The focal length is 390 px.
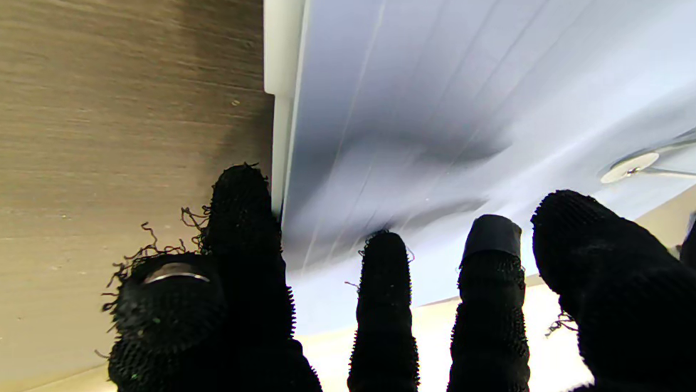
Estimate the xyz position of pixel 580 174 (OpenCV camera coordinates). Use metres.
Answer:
(0.093, -0.008, 0.151)

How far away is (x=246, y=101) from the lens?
0.102 metres

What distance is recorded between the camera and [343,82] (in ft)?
0.235

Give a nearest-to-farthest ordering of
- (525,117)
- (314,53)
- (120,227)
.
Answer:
(314,53)
(525,117)
(120,227)

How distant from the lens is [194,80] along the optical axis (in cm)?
9.2

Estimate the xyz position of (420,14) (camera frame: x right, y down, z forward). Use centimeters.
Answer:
(1.2, -3.0, 6.3)

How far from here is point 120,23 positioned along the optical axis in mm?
76

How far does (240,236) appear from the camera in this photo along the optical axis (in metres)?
0.084

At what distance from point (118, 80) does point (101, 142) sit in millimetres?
24

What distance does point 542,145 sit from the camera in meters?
0.119

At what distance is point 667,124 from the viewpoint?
12.9 centimetres

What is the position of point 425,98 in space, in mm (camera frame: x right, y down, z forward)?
(17, -21, 82)

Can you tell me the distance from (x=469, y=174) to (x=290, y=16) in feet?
0.261

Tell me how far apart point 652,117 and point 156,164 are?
15.7 cm

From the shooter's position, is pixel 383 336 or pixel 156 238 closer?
pixel 383 336

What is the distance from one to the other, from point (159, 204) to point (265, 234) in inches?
2.71

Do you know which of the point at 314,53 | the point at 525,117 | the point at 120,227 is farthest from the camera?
the point at 120,227

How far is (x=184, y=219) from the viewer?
0.150m

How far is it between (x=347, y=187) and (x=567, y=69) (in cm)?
6.0

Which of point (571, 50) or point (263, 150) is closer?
point (571, 50)

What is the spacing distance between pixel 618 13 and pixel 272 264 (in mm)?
87

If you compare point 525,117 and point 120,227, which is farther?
point 120,227

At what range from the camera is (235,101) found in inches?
3.98
